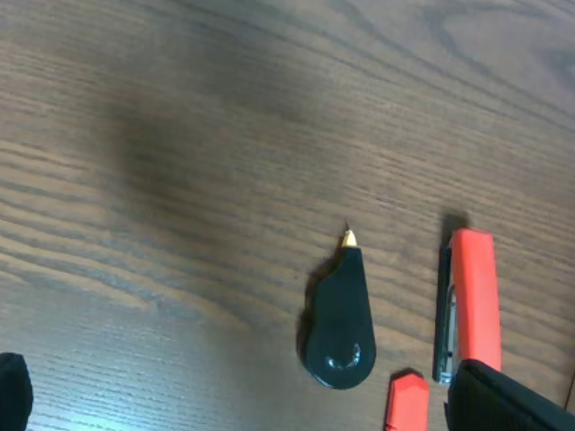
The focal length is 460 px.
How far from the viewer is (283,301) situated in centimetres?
29.5

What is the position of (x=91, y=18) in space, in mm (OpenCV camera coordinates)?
(-132, -132, 292)

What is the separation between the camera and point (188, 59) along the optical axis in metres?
0.30

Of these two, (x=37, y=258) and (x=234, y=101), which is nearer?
(x=37, y=258)

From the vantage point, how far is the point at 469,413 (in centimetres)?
9.1

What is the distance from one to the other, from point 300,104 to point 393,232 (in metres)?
0.11

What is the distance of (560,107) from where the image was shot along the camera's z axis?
1.251 feet

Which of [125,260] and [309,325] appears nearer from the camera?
[125,260]

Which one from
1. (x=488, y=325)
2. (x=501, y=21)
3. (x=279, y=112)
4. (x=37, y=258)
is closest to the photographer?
(x=37, y=258)

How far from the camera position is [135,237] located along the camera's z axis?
27.6cm

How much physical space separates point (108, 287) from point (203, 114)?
0.13 m

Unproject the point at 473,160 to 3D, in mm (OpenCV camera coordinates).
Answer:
(135, -41, 352)

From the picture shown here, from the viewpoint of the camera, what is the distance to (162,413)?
26.4 cm

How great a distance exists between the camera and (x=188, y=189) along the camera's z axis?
11.43 inches

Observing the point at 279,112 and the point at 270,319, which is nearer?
the point at 270,319

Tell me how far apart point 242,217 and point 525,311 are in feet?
0.70

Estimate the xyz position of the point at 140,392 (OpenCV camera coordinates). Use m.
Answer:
(-0.088, 0.106, 0.262)

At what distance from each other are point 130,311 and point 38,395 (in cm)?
7.0

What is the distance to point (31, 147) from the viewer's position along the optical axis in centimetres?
26.8

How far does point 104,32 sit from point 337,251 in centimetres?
21.4

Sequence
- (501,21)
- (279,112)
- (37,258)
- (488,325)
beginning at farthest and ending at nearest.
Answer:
(501,21), (279,112), (488,325), (37,258)

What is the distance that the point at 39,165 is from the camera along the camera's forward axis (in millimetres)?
268

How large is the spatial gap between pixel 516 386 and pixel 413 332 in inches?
9.50
